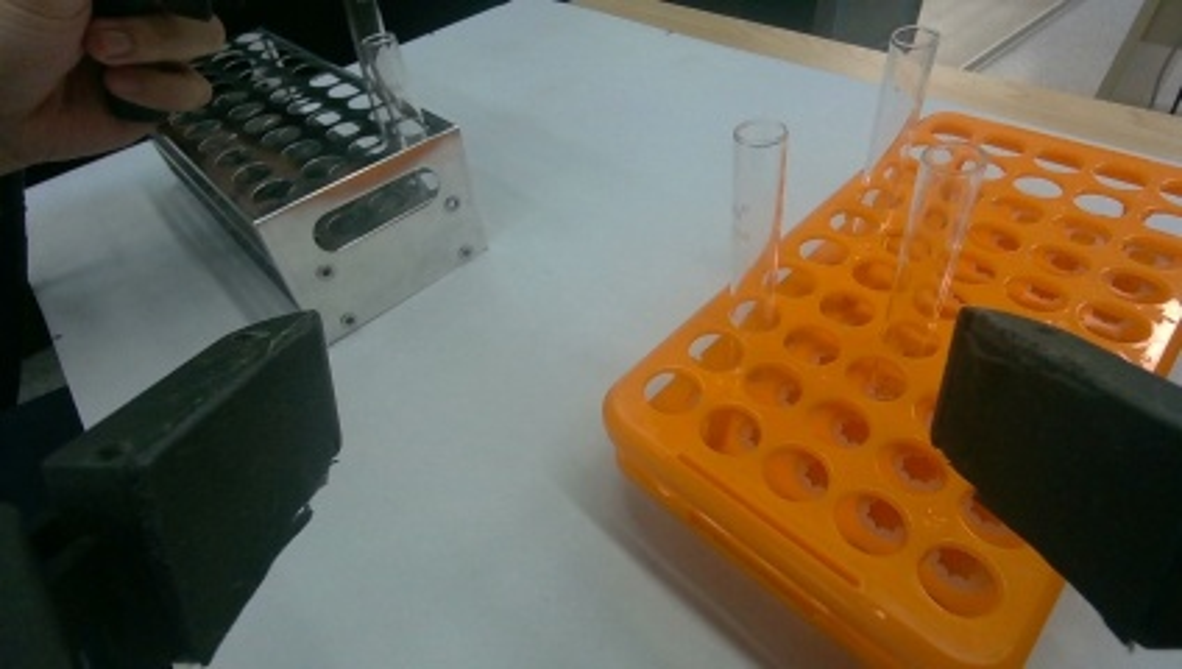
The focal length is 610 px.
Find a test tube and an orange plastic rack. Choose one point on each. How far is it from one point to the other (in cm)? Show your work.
Test tube: at (762, 132), depth ≈ 16.9 cm
Orange plastic rack: at (770, 413), depth ≈ 18.3 cm
Offset in the image plane ≈ 8.1 cm
Depth offset = 18.3 - 16.9 = 1.4 cm
Total distance = √(offset in the image plane² + depth offset²) = √(8.1² + 1.4²) = 8.2 cm
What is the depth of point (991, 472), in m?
0.08
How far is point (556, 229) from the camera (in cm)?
34.2
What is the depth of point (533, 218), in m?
0.35
